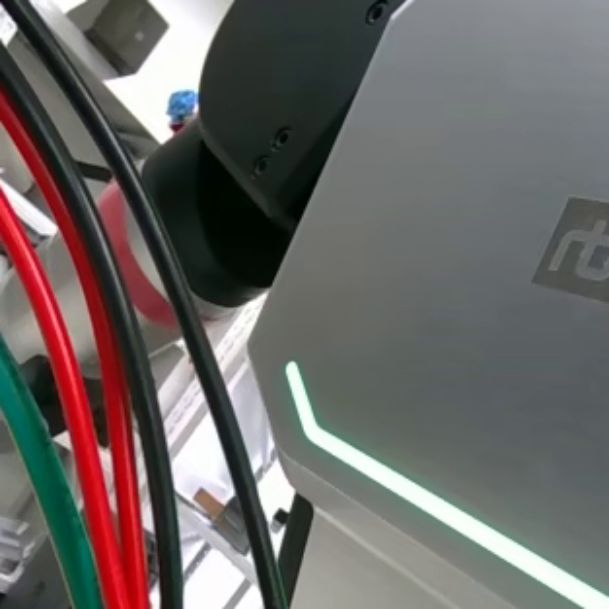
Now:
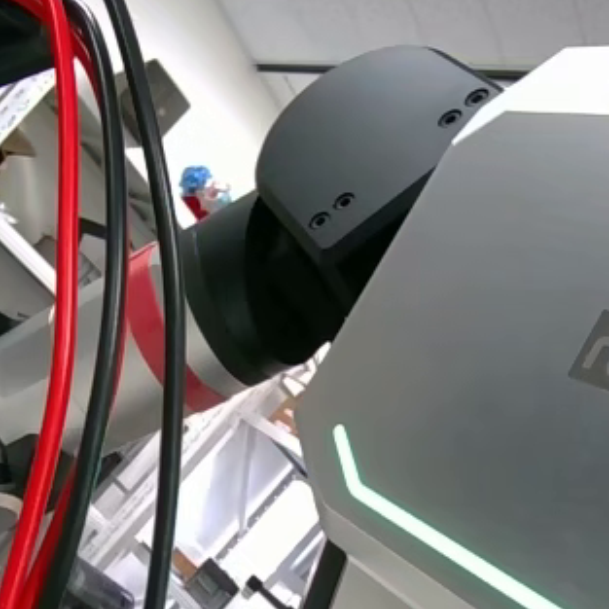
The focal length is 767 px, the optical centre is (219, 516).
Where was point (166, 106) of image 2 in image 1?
[143, 28]
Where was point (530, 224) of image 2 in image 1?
[483, 104]
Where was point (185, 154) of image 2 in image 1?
[170, 79]
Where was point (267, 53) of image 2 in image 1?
out of view
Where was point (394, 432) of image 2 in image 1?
[349, 365]
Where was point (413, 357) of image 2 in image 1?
[365, 276]
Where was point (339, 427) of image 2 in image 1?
[291, 365]
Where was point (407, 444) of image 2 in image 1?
[364, 377]
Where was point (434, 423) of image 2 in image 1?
[391, 350]
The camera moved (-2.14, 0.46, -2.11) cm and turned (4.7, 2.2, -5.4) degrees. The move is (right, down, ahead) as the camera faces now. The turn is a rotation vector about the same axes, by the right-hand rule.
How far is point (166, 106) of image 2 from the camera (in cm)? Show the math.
Match in image 1: (143, 28)
Lens distortion: too large to triangulate
Estimated depth ≈ 245.8 cm
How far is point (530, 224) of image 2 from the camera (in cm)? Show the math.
Match in image 1: (483, 104)
Lens distortion: too large to triangulate
Estimated depth ≈ 19.7 cm
